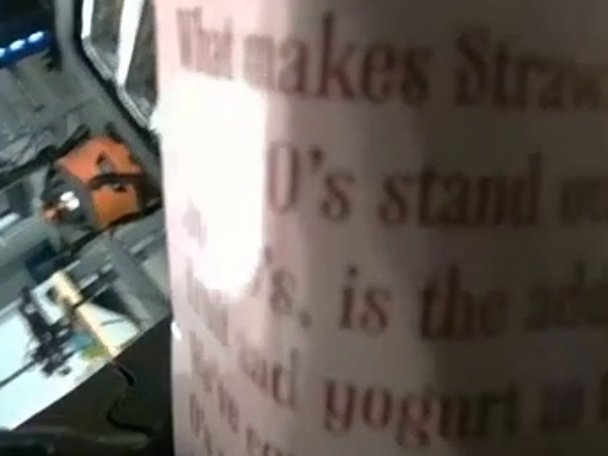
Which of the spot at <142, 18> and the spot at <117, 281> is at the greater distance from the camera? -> The spot at <117, 281>
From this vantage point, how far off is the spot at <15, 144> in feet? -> 9.2 feet
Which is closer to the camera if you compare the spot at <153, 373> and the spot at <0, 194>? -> The spot at <153, 373>
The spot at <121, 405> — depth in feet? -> 0.2 feet
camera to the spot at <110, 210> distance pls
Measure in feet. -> 8.8 feet
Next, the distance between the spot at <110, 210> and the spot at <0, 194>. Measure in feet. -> 2.7 feet
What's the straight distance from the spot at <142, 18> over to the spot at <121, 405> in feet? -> 1.1 feet
